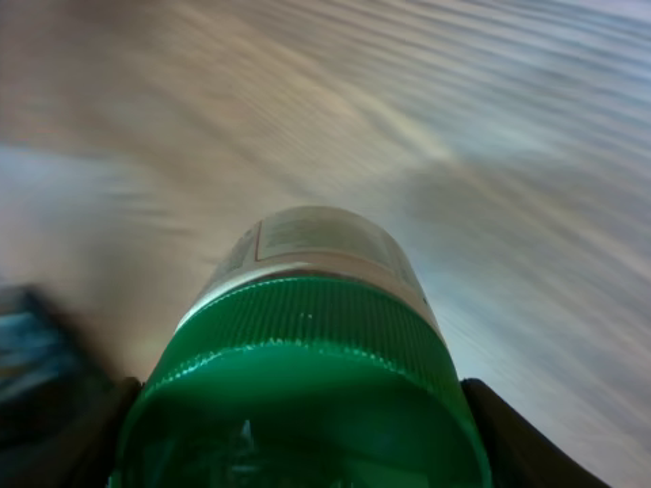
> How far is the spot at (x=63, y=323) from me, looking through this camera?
49 cm or so.
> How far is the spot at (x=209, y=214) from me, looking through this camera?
35 cm or so.
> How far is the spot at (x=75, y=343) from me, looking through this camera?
47 cm or so.
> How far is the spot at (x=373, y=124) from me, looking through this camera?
27 cm or so.
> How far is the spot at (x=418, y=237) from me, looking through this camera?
27 cm or so.
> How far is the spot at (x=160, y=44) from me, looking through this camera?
33 cm or so.
